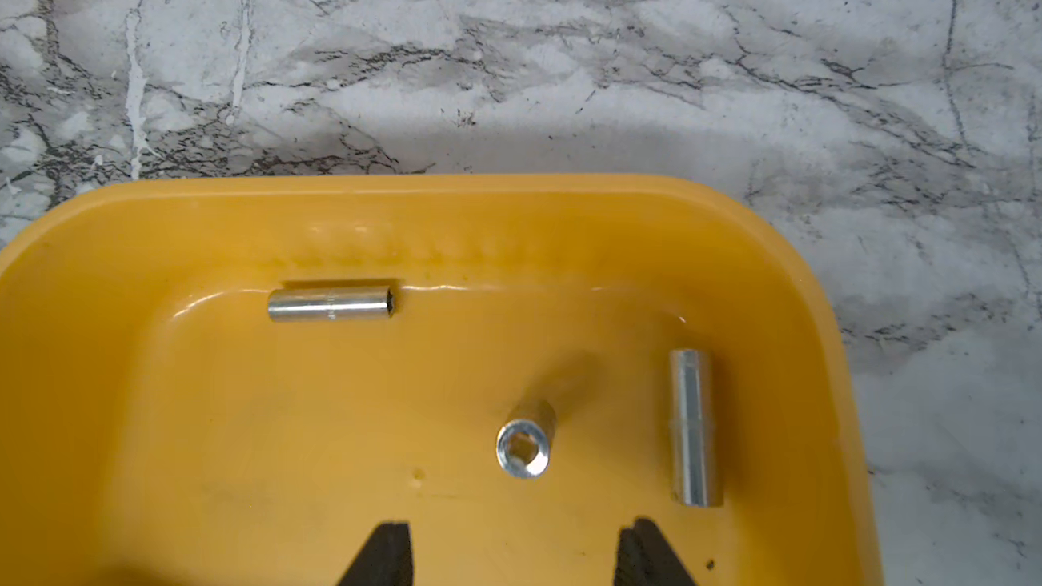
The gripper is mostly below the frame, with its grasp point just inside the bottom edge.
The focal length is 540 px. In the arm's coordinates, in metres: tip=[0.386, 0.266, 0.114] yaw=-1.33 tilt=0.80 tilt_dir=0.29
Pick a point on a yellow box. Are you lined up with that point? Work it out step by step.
Yellow box: at (14, 319)
Spot straight below the gripper: (532, 510)
Offset right in the picture ≈ -0.152 m
Offset up in the picture ≈ 0.051 m
Picture right, in the arm's axes = (cos(yaw), sin(yaw)) = (cos(-1.33), sin(-1.33)) = (0.238, -0.971)
Picture up, in the arm's axes = (-sin(yaw), cos(yaw)) = (0.971, 0.238)
Move = offset right × picture right + offset up × picture up = -0.152 × (0.238, -0.971) + 0.051 × (0.971, 0.238) = (0.013, 0.160) m
New position = tip + move = (0.386, 0.266) + (0.013, 0.160) = (0.399, 0.426) m
Length of the move = √(0.013² + 0.160²) = 0.161 m
Lined up (within 0.02 m)? 0.161 ≥ 0.02, so no
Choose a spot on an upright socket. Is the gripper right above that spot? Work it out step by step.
Upright socket: at (530, 439)
Spot straight below the gripper: (532, 510)
Offset right in the picture ≈ -0.001 m
Offset up in the picture ≈ 0.022 m
Picture right, in the arm's axes = (cos(yaw), sin(yaw)) = (cos(-1.33), sin(-1.33)) = (0.238, -0.971)
Picture up, in the arm's axes = (-sin(yaw), cos(yaw)) = (0.971, 0.238)
Move = offset right × picture right + offset up × picture up = -0.001 × (0.238, -0.971) + 0.022 × (0.971, 0.238) = (0.021, 0.006) m
New position = tip + move = (0.386, 0.266) + (0.021, 0.006) = (0.407, 0.272) m
Length of the move = √(0.021² + 0.006²) = 0.022 m
Lined up (within 0.02 m)? 0.022 ≥ 0.02, so no
